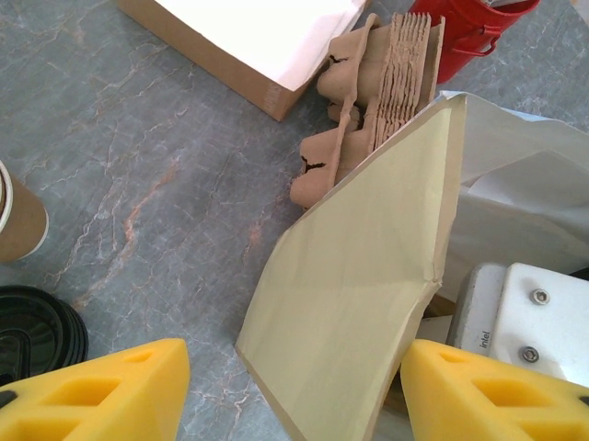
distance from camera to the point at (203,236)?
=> ~33.9 centimetres
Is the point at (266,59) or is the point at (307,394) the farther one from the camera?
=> the point at (266,59)
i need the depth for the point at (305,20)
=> ~36.6 centimetres
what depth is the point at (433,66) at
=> ~29.5 centimetres
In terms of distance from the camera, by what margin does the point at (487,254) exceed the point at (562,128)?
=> ~10.8 centimetres
